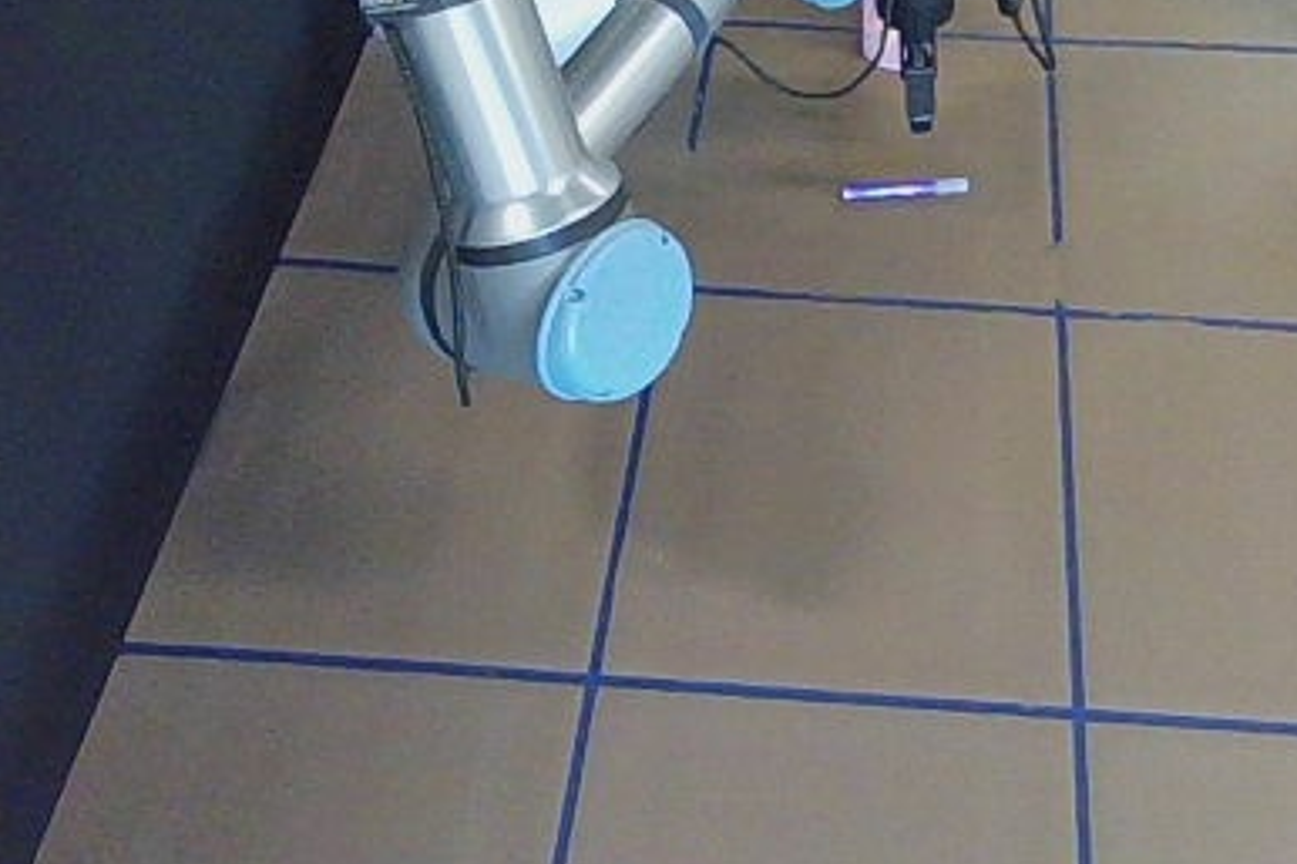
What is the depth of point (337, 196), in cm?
131.9
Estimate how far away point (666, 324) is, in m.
0.80
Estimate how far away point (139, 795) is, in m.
0.97
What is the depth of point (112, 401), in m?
1.17
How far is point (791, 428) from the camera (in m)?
1.16
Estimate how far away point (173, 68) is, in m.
1.21
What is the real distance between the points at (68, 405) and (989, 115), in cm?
95.4
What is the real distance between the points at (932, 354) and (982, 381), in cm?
5.7
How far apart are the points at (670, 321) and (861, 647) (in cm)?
38.3
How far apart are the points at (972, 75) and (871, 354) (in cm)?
40.7
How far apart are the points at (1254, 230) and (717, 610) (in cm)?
68.7
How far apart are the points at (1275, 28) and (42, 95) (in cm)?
127.4
